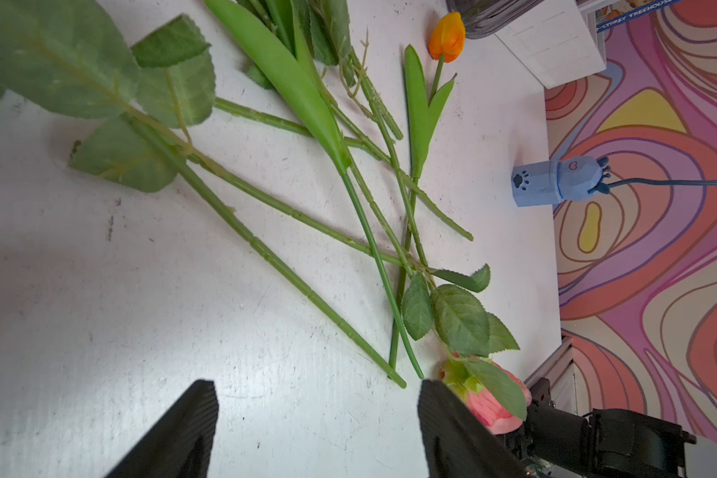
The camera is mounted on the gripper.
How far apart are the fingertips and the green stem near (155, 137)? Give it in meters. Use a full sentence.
The distance from the fingertips to the green stem near (155, 137) is 0.111 m.
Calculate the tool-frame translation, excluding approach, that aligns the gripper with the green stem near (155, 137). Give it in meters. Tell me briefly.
You'd move 0.066 m left and 0.059 m up.
